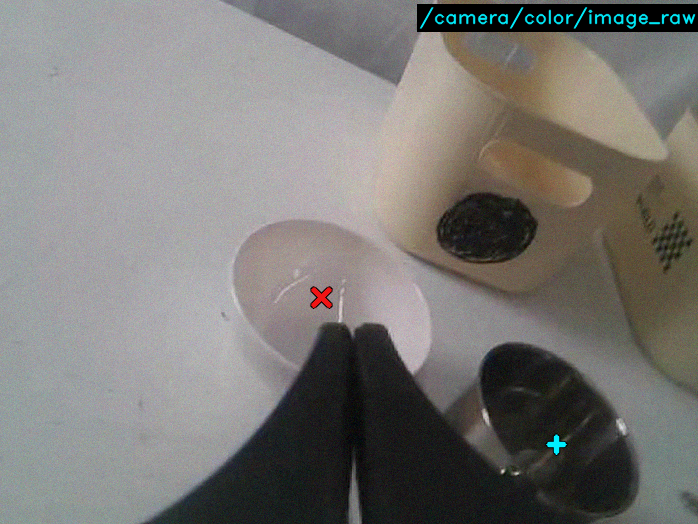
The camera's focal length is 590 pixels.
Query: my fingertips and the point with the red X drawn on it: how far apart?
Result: 0.245 metres
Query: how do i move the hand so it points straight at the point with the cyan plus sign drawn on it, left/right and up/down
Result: 0.099 metres right and 0.132 metres down
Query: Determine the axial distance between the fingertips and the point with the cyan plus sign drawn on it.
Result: 0.125 metres
